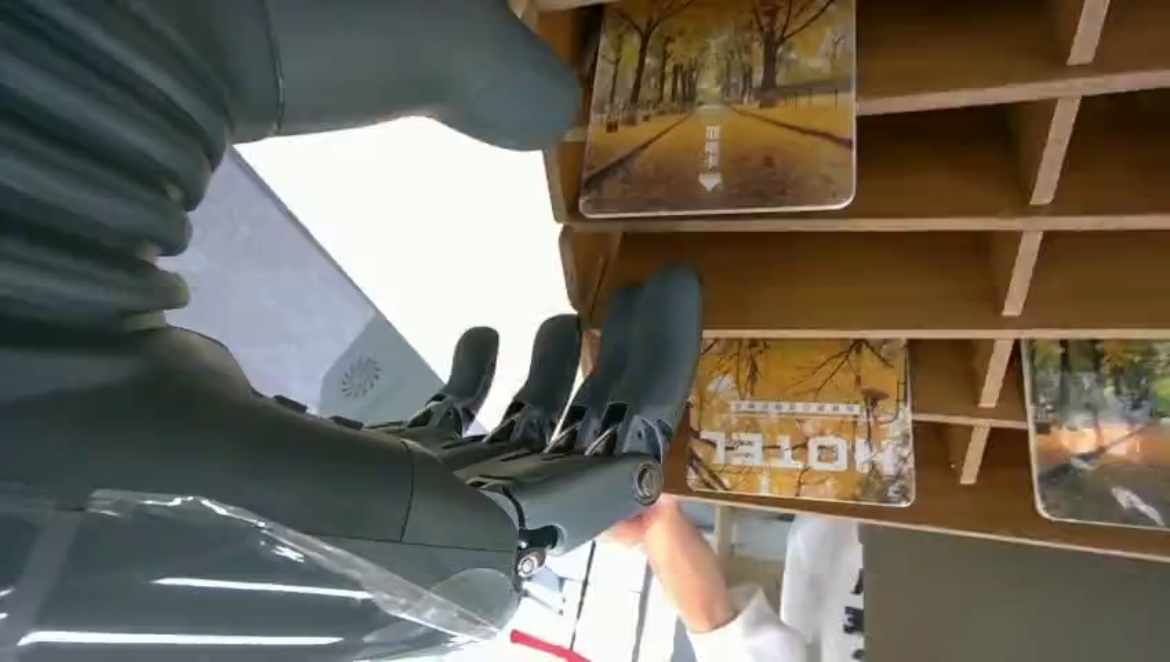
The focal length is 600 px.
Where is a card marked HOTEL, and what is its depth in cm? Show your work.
Position in the image: (807, 421)
Endpoints: (693, 423), (911, 423)
Size in the image = 911 − 693 = 218 px
Physical size ≈ 5.1 cm
Depth = focal length × physical size ÷ size in the image = 600 × 5.1 ÷ 218 = 14.0 cm
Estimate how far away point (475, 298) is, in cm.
37.2
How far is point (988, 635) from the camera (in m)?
0.263
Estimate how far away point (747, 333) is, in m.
0.138
